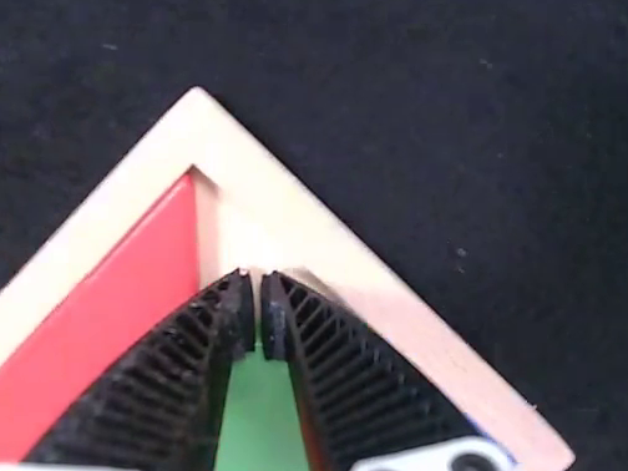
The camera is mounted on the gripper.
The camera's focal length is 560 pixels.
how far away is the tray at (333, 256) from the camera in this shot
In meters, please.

0.124 m.

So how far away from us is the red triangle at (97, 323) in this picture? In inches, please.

4.8 in.

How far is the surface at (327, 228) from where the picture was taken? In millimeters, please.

122 mm.

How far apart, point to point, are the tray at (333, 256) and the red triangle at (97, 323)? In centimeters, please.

5.2 cm.

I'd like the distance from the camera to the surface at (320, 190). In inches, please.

4.8 in.

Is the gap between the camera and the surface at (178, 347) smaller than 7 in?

Yes.

